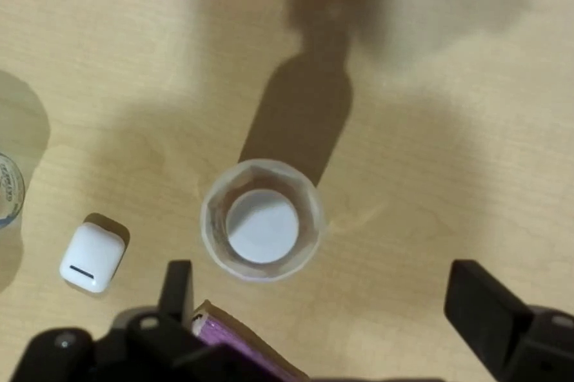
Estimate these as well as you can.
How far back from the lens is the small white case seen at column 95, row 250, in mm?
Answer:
391 millimetres
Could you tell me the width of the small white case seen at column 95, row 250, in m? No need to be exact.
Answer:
0.04 metres
